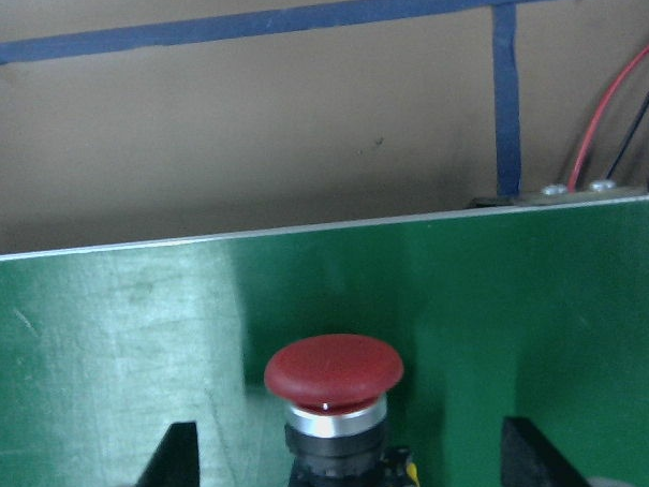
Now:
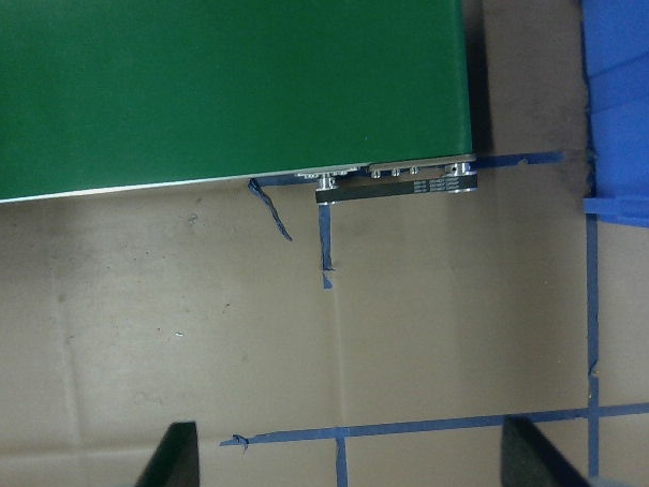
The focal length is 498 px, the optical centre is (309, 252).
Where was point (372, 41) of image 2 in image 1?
out of view
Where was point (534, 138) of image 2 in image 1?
out of view
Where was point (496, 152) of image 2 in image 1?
out of view
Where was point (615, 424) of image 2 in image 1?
out of view
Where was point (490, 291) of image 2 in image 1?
out of view
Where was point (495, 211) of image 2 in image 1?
out of view
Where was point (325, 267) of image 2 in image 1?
out of view
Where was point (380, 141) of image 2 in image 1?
out of view
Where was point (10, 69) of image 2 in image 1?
out of view
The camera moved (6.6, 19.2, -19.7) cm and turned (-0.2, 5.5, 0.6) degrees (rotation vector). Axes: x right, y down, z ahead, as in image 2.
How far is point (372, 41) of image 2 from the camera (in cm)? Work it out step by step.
Same point in image 1: out of view, so can't triangulate
Estimated depth ≈ 36.1 cm
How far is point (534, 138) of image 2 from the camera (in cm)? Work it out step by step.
Same point in image 1: out of view, so can't triangulate
Estimated depth ≈ 43.5 cm
